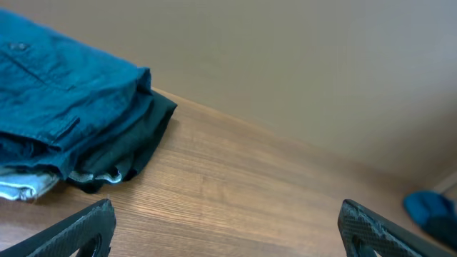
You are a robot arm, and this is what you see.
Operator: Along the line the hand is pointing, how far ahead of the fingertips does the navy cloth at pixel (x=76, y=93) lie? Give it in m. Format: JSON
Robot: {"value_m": 0.182}
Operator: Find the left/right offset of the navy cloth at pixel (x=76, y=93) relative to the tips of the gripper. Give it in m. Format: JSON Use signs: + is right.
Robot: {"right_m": -0.173}
